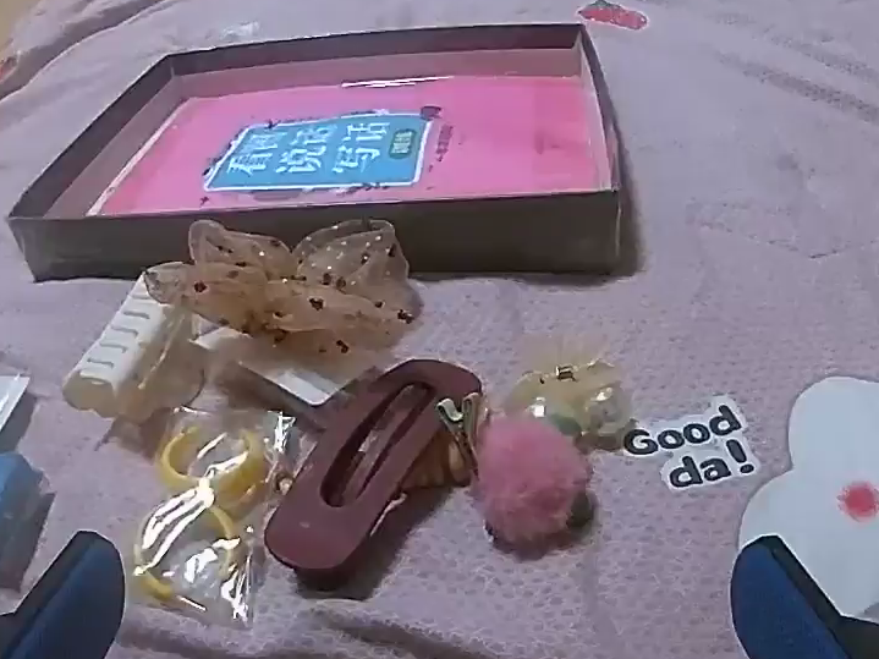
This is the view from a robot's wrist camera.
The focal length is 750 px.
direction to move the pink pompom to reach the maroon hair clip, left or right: left
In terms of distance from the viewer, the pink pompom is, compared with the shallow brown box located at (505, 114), closer.
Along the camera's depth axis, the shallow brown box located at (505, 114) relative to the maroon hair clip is farther.
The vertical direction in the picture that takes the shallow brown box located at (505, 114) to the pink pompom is down.
